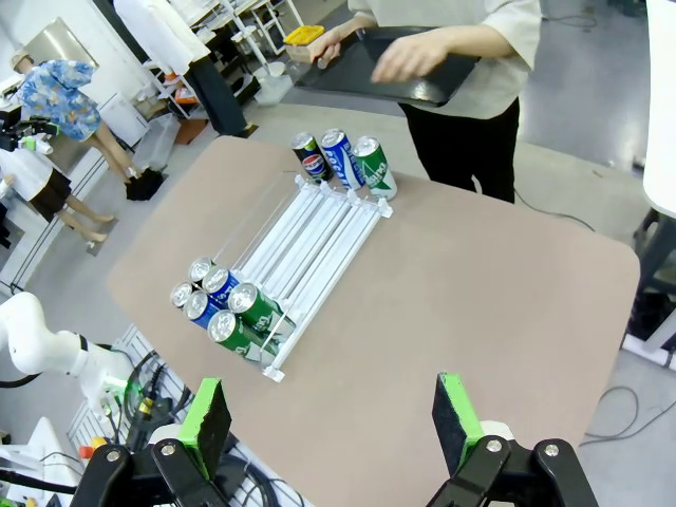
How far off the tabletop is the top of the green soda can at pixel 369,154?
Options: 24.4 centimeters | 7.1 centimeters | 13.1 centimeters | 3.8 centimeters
13.1 centimeters
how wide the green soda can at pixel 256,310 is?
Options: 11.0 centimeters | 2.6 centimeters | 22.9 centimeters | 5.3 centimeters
5.3 centimeters
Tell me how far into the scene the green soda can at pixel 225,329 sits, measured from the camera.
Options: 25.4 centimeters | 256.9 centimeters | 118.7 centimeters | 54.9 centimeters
54.9 centimeters
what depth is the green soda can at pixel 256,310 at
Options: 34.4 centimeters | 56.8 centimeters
56.8 centimeters
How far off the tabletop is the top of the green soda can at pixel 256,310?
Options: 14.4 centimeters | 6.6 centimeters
14.4 centimeters
